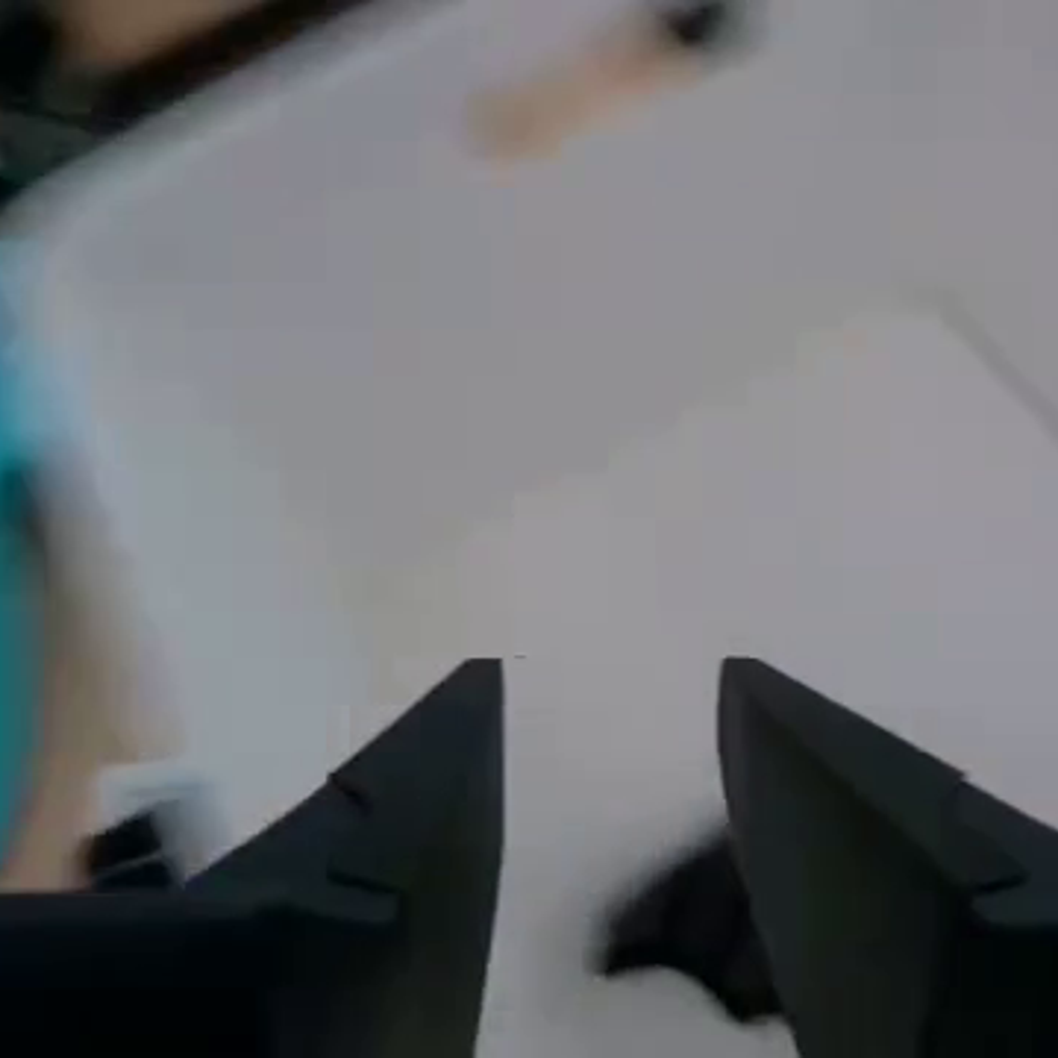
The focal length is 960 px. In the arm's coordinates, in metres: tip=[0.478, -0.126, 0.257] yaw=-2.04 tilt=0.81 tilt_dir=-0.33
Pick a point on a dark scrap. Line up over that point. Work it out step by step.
Dark scrap: pixel (686, 927)
Spot straight below the gripper: (658, 885)
Gap right in the picture ≈ 0.008 m
Gap up in the picture ≈ -0.014 m
Picture right, in the arm's axes = (cos(yaw), sin(yaw)) = (cos(-2.04), sin(-2.04)) = (-0.452, -0.892)
Picture up, in the arm's axes = (-sin(yaw), cos(yaw)) = (0.892, -0.452)
Move = gap right × picture right + gap up × picture up = 0.008 × (-0.452, -0.892) + (-0.014) × (0.892, -0.452) = (-0.016, -0.001) m
Target = tip + move = (0.478, -0.126) + (-0.016, -0.001) = (0.462, -0.127) m
Distance to move = √((-0.016)² + (-0.001)²) = 0.016 m
Lined up before the move (within 0.02 m)? 0.016 < 0.02, so yes
